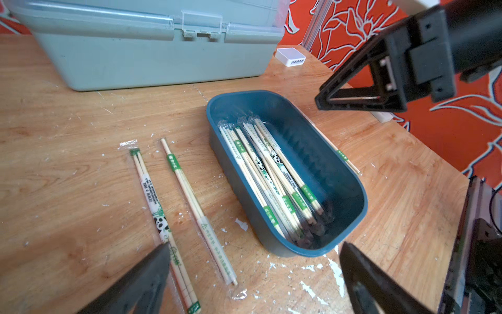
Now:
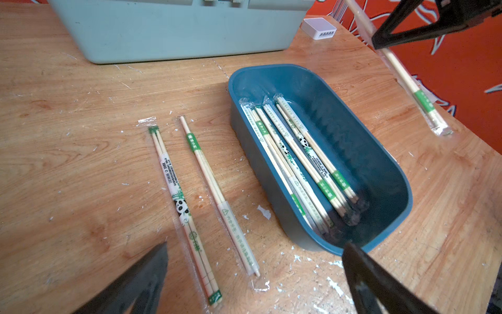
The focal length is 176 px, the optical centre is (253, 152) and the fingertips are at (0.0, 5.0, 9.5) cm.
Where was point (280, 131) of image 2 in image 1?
[256, 148]
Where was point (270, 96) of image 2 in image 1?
[248, 118]
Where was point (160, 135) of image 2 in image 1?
[141, 157]
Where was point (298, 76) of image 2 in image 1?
[271, 100]
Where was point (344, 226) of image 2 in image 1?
[314, 232]
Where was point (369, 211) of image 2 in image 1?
[334, 218]
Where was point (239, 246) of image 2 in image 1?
[217, 257]
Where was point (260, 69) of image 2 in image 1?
[236, 95]
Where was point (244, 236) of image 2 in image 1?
[222, 248]
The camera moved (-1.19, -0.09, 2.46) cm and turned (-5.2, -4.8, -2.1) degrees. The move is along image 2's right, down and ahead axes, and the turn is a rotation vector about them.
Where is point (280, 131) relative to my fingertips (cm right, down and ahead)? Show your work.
In image 1: (256, 148)
Lens distortion: small
Corrected for the turn = (256, 148) rotated by (5.2, 4.8, 2.1) degrees = (271, 132)
Disparity in x = 271 - 280 = -9 px, too small to triangulate
Depth ≈ 27.9 cm
Right of the camera = (x - centre x) · depth / focal length = (280 - 253) · 27.9 / 176 = 4.3 cm
Down from the camera = (y - centre y) · depth / focal length = (131 - 152) · 27.9 / 176 = -3.3 cm
Offset = (right, down, depth) - fingertips = (4.3, -3.3, 27.9) - (0.0, 5.0, 9.5) = (4.3, -8.3, 18.4) cm
Would the fingertips close on that exact spot? no
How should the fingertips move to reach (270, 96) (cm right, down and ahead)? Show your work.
In image 1: (248, 118)
Lens distortion: small
Corrected for the turn = (248, 118) rotated by (5.2, 4.8, 2.1) degrees = (264, 101)
Disparity in x = 264 - 270 = -6 px, too small to triangulate
Depth ≈ 30.5 cm
Right of the camera ≈ 2.9 cm
Down from the camera ≈ -9.0 cm
Offset = (right, down, depth) - fingertips = (2.9, -9.0, 30.5) - (0.0, 5.0, 9.5) = (2.9, -14.0, 21.0) cm
Would the fingertips close on that exact spot? no
